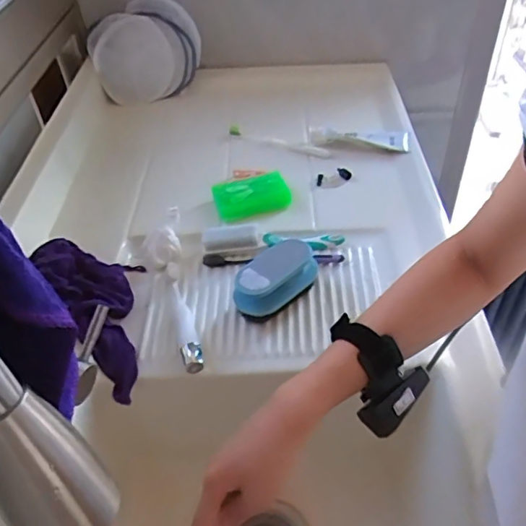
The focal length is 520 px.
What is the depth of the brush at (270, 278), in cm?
61.7
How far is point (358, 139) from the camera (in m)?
0.84
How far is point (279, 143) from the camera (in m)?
0.86
